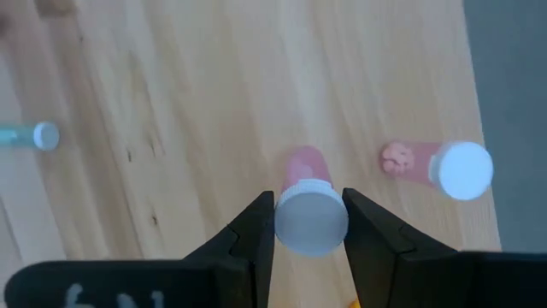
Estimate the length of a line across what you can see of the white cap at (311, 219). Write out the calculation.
Real size: about 2.6 cm
Endpoints: (311, 179), (311, 256)
Size in pixels = 256 - 179 = 77 px
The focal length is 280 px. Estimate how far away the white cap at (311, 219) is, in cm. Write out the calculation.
Distance from the camera = focal length * real size / size in pixels = 280 * 2.6 / 77 = 9.5 cm
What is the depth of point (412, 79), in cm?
18.0
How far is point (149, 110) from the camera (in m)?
0.302
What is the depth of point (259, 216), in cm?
8.4
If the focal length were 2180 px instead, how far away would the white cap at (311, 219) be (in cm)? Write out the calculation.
Distance from the camera = focal length * real size / size in pixels = 2180 * 2.6 / 77 = 73.6 cm
